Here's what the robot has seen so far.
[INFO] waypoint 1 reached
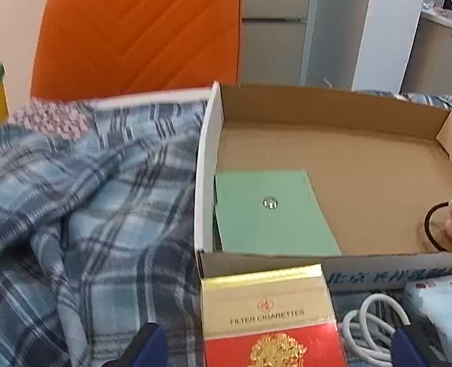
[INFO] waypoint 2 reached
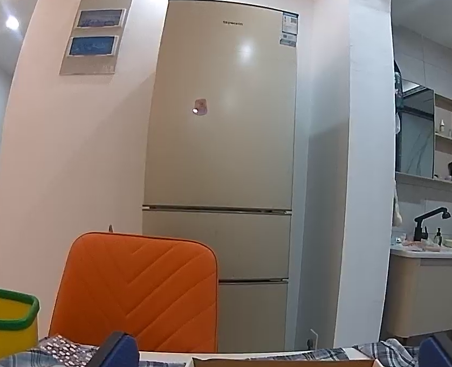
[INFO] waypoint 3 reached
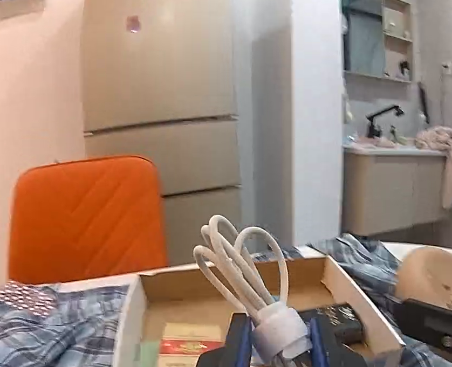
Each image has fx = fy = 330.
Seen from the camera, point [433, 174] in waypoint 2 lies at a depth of one hundred seventy-seven centimetres.
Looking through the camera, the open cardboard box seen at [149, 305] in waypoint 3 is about thirty-seven centimetres away.
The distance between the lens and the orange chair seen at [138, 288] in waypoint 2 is fifty-seven centimetres.
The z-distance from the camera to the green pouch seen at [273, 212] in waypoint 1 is twenty-one centimetres.
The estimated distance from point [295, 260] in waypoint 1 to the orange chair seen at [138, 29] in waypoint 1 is forty-two centimetres.
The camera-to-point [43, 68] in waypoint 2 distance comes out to one hundred fifty-six centimetres.
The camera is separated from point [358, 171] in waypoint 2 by one hundred twenty-eight centimetres.
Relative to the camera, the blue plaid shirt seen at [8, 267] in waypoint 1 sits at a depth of seventeen centimetres.
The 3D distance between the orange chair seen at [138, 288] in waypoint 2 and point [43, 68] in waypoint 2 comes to one hundred fifty-six centimetres.
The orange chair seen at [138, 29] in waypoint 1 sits forty-three centimetres from the camera.
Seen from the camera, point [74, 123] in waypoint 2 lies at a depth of one hundred fifty-six centimetres.
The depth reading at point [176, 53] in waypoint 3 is one hundred four centimetres.
